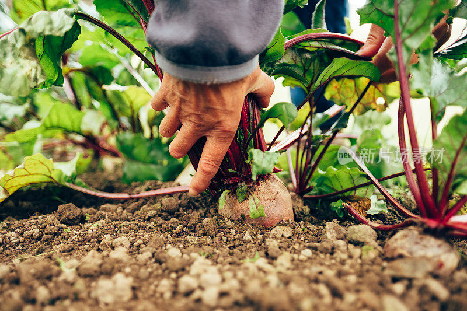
[request] i need the depth for the beet root bulb near [265, 199]
Options: 19.9 centimetres | 32.2 centimetres
[reply] 32.2 centimetres
[request] For this image, determine the depth of the gray knit cuff near [207, 70].
Options: 109.5 centimetres | 24.3 centimetres | 51.6 centimetres
[reply] 24.3 centimetres
[request] How long is the gray knit cuff near [207, 70], measured along its longest visible side?
Options: 7.6 centimetres | 22.6 centimetres | 38.9 centimetres | 13.1 centimetres
[reply] 7.6 centimetres
